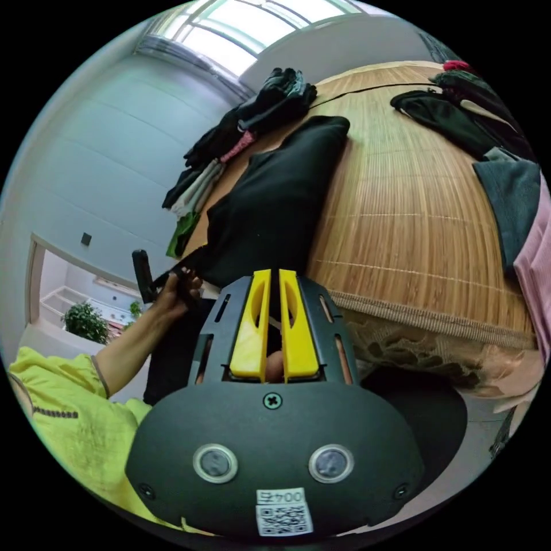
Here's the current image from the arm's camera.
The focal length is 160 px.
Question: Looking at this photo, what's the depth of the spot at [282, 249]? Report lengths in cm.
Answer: approximately 22.3 cm

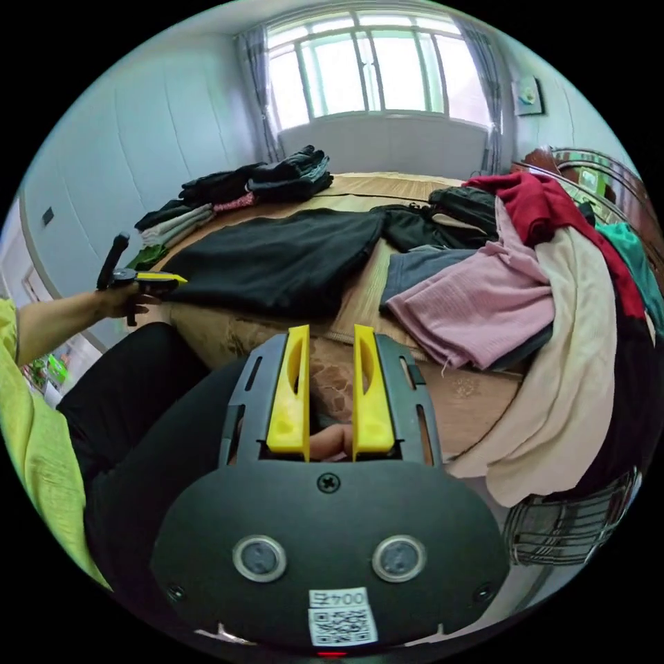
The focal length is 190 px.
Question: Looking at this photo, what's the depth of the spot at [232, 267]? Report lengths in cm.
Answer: approximately 38.9 cm

